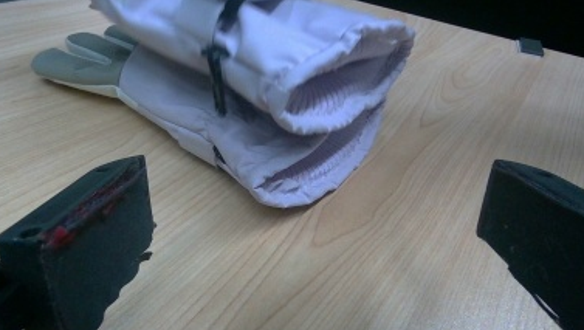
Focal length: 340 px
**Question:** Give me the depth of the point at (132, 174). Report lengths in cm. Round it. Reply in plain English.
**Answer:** Judging by eye, the point at (132, 174) is 8 cm from the camera.

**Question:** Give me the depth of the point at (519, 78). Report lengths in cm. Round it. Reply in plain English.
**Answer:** Judging by eye, the point at (519, 78) is 30 cm from the camera.

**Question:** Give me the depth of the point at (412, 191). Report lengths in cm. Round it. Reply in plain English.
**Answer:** Judging by eye, the point at (412, 191) is 18 cm from the camera.

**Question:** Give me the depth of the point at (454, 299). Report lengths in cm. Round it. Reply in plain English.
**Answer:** Judging by eye, the point at (454, 299) is 14 cm from the camera.

